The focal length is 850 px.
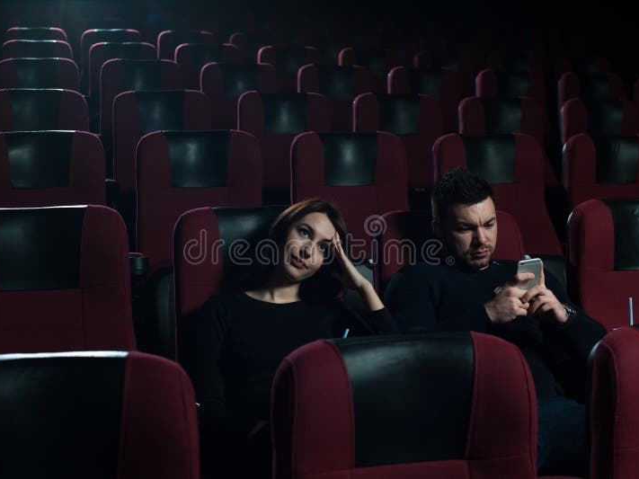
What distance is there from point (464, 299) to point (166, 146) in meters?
1.23

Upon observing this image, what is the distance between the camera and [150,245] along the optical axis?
2797mm

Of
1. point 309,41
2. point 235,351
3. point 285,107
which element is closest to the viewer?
point 235,351

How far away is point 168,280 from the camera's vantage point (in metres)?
2.25

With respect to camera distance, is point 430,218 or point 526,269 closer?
point 526,269

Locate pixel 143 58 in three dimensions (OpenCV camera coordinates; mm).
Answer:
(-1173, -1203, 5652)

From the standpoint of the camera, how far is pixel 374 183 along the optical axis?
10.1 ft

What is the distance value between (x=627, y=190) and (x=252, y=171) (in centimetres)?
153

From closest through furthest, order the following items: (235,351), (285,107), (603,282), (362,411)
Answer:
(362,411) < (235,351) < (603,282) < (285,107)

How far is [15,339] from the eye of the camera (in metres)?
1.94

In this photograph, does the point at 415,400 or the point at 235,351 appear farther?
the point at 235,351

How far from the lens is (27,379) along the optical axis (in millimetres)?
1083

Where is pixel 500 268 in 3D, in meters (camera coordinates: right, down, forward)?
(0.47, 0.07, 2.19)

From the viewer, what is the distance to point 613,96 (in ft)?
19.3

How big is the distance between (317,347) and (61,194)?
187cm

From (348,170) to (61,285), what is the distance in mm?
1339

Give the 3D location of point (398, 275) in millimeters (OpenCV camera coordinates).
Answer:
(202, 92, 2164)

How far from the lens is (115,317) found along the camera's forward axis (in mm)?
1981

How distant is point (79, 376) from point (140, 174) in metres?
1.78

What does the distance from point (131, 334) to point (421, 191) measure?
205cm

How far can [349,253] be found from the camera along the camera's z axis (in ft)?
7.64

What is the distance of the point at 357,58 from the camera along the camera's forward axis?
6.63 m

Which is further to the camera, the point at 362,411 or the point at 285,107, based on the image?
the point at 285,107
